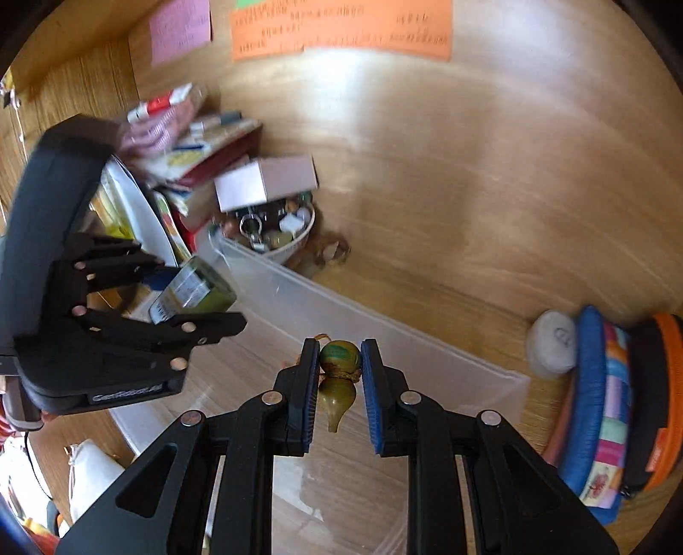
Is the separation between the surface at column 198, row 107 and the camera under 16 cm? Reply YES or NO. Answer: NO
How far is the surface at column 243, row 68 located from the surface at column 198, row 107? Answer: Roughly 62 mm.
